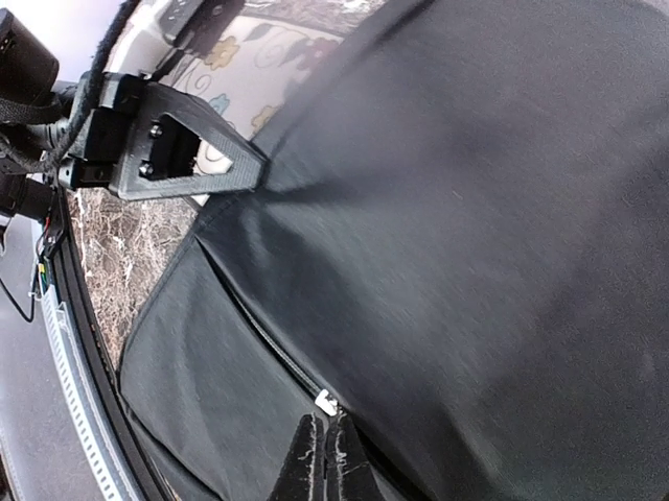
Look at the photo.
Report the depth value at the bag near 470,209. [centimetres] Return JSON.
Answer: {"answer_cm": 12.7}
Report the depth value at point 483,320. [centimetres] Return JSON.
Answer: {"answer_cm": 11.5}
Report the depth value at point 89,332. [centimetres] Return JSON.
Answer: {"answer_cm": 36.3}
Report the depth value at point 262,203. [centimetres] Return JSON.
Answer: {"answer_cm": 16.8}
